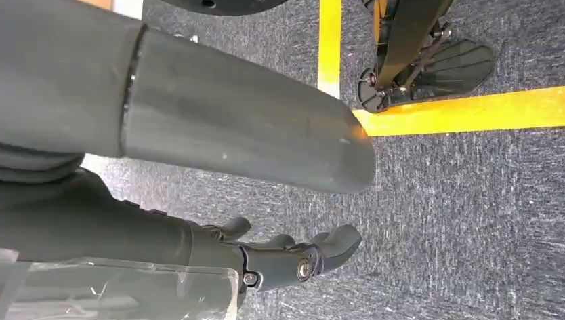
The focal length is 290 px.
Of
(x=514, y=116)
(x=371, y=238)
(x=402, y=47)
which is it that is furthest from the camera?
(x=371, y=238)

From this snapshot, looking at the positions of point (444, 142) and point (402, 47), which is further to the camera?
point (444, 142)

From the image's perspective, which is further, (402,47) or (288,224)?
(288,224)

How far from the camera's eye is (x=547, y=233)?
0.451 meters

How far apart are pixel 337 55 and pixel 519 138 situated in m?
0.403

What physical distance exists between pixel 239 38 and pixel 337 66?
1.207ft

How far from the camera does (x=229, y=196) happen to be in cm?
91.8

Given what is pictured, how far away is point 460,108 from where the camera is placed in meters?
0.534

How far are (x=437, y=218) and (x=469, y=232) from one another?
5.6 cm

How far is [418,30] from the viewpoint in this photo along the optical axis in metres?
0.338

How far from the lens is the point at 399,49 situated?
1.273ft

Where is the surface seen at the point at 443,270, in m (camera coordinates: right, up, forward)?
(0.299, -0.206, 0.539)

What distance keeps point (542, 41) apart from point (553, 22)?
0.028 metres

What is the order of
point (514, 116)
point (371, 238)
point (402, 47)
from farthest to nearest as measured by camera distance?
point (371, 238) → point (514, 116) → point (402, 47)

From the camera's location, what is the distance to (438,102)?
556 millimetres

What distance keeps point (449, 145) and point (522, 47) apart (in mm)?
190

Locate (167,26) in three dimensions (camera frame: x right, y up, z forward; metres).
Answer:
(-0.457, 0.530, 1.162)

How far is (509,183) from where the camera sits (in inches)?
19.00

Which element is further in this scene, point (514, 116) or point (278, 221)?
point (278, 221)

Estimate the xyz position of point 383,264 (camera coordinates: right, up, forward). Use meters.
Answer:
(0.211, -0.219, 0.612)

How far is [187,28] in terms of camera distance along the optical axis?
108.1 cm

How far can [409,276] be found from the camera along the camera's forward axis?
0.577 metres

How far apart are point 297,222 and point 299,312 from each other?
0.230 meters
